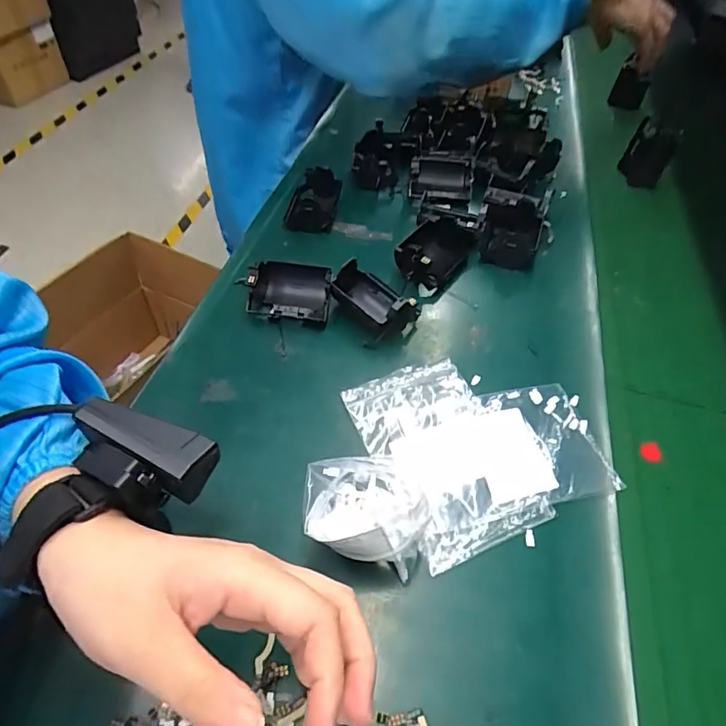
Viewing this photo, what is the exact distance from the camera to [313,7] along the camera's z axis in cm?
56.1

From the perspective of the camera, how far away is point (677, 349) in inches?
18.62

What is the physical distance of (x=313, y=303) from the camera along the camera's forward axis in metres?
0.460

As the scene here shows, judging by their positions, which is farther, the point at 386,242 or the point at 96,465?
the point at 386,242

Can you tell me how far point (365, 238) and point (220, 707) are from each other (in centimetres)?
44.4

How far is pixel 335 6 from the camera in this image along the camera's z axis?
524 mm

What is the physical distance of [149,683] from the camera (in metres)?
0.185

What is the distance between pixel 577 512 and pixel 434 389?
137mm

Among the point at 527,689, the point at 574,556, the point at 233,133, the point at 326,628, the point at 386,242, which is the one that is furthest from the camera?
the point at 233,133

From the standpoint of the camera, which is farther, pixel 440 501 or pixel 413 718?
pixel 440 501

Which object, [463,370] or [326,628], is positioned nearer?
[326,628]

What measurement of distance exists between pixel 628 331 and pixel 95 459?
1.493 feet

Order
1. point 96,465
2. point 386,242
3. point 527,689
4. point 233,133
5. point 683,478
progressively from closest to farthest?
1. point 96,465
2. point 527,689
3. point 683,478
4. point 386,242
5. point 233,133

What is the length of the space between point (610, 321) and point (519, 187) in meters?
0.200

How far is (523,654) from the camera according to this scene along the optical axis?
11.19 inches

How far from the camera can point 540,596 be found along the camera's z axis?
0.996ft

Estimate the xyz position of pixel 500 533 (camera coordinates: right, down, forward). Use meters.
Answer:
(0.091, 0.113, 0.327)

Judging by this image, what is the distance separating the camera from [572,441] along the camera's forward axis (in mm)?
371

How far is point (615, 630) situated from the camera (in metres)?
0.291

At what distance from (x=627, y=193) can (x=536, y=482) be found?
48.9cm

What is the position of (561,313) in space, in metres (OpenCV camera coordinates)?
(0.182, -0.045, 0.453)

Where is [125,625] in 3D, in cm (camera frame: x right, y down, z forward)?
(-8.9, 9.9, 19.0)

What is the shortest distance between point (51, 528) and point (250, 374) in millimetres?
202
